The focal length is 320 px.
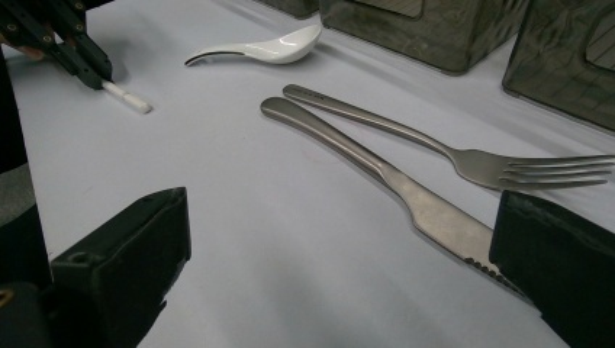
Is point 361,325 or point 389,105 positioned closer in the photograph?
point 361,325

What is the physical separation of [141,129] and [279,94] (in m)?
0.111

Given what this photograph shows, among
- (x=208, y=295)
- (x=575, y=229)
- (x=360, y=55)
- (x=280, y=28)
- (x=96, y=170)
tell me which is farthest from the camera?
(x=280, y=28)

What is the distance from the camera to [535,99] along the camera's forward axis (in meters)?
0.187

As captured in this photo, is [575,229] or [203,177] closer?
[575,229]

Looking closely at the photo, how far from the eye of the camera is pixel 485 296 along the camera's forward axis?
12.6 cm

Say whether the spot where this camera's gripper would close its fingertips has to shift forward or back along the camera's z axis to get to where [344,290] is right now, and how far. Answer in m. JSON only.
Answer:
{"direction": "forward", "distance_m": 0.026}

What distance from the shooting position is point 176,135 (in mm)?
231

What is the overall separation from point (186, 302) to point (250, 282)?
3.2cm

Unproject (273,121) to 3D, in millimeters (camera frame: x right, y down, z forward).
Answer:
(-23, -37, 220)

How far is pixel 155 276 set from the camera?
0.223ft

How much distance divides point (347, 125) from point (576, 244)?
0.491 feet

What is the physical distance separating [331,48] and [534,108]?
0.506ft

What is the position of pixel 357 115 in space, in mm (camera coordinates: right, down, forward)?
(32, -38, 203)

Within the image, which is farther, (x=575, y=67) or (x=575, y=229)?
(x=575, y=67)

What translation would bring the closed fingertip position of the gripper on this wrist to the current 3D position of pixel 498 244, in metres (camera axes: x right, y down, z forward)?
(0.042, 0.012, -0.029)

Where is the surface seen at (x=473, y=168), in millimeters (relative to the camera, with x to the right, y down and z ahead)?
(86, -2, 163)

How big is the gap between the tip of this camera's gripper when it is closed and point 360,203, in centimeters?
5.6

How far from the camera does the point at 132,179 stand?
8.29 inches

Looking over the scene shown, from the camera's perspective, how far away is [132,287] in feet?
0.198

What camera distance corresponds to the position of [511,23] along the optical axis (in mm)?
224

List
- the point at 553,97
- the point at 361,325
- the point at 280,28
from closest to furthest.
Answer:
the point at 361,325 < the point at 553,97 < the point at 280,28

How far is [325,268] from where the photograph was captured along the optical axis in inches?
5.76

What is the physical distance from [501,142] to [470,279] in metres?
0.082

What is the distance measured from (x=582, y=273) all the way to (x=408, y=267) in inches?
3.14

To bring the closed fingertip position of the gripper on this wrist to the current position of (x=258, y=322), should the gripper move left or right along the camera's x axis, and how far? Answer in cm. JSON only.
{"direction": "left", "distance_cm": 3.0}

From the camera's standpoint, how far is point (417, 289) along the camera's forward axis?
13.3 centimetres
